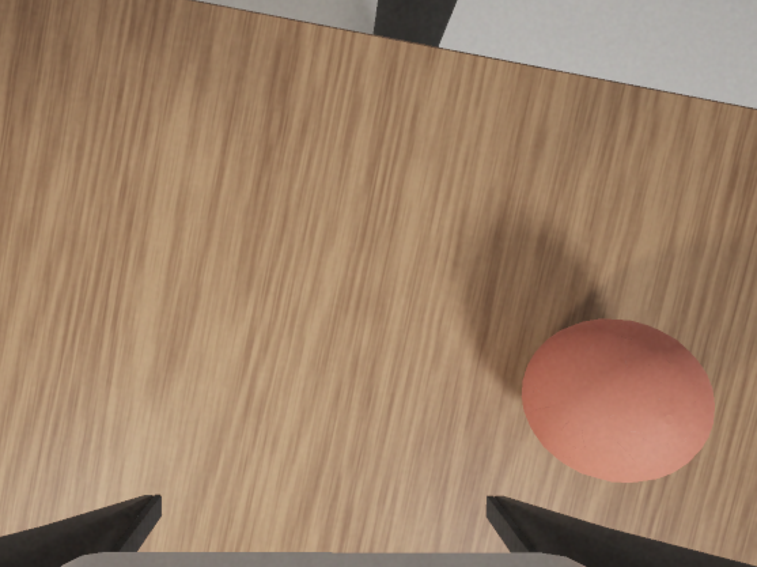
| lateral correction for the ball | Right 11.2 cm. |
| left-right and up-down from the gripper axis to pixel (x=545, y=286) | Right 11.7 cm, up 5.2 cm. |
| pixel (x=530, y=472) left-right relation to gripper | Right. |
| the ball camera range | 16.8 cm. |
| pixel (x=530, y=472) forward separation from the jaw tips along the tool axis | 12.4 cm. |
